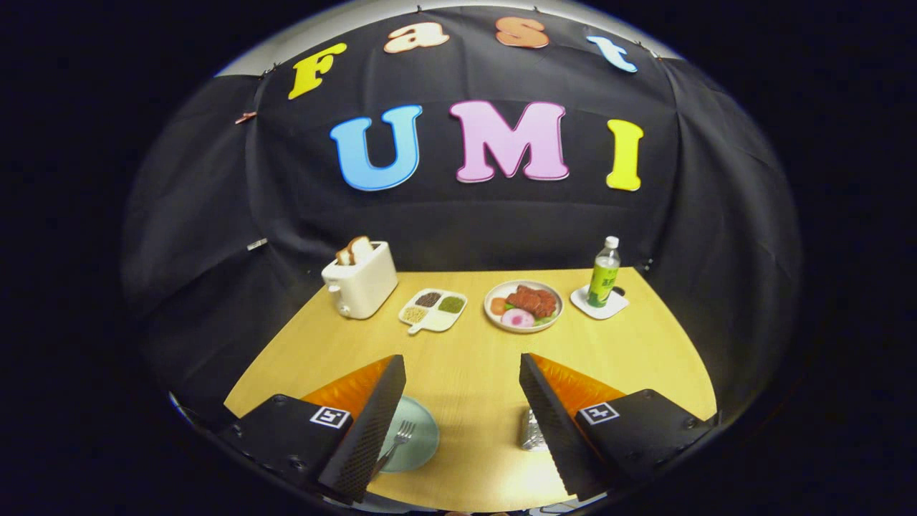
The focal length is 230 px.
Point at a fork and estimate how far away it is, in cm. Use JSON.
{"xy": [405, 428], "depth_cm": 29.4}
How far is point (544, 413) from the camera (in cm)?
8.8
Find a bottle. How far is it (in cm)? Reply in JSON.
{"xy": [610, 259], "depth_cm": 45.0}
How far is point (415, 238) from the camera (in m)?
0.792
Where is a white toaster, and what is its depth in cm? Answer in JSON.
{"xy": [361, 284], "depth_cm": 56.5}
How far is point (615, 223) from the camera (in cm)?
70.8
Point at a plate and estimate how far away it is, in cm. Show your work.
Location: (504, 289)
Opposite edges: (483, 306), (563, 306)
Size in pixels = 563 − 483 = 80 px
Actual size ≈ 20.7 cm
Depth = focal length × actual size ÷ size in pixels = 230 × 20.7 ÷ 80 = 59.5 cm
